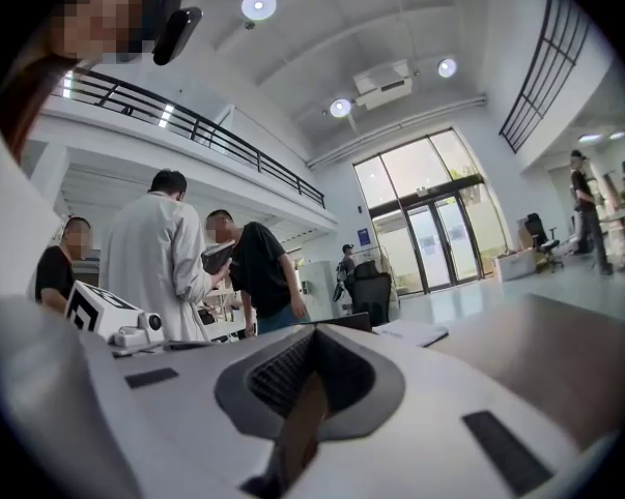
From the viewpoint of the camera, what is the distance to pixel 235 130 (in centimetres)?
245.8

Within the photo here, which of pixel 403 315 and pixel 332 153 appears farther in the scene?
pixel 332 153

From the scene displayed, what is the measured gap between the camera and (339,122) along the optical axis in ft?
13.130

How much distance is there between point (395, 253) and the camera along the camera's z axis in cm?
387.4

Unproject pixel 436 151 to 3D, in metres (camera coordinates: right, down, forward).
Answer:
(3.450, -2.720, 3.185)

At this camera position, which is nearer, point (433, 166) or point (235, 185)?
point (235, 185)

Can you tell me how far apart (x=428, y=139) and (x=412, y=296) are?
177.77 inches

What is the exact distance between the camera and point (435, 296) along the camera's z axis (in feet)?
9.673

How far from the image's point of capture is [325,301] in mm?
4041

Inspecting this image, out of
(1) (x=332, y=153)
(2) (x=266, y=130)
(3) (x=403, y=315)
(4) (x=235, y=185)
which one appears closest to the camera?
(4) (x=235, y=185)

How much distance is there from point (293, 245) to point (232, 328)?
3.665m

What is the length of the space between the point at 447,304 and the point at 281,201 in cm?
353.1

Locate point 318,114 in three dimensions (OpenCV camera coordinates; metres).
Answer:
(0.152, -3.899, 3.648)

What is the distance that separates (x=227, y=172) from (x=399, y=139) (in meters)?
4.556

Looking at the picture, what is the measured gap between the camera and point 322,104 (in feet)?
10.933

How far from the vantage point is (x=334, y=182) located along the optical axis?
4.470m

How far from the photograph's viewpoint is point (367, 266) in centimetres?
155.5

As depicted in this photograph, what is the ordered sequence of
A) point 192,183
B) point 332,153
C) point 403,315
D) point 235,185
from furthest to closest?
1. point 332,153
2. point 403,315
3. point 235,185
4. point 192,183

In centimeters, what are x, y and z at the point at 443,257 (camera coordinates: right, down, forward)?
(330.4, 21.7, 326.1)

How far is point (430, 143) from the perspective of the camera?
128.59 inches

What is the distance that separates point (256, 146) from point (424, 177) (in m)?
4.290

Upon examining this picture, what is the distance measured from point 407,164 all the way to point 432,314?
12.969 feet

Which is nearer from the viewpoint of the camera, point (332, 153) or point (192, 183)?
point (192, 183)
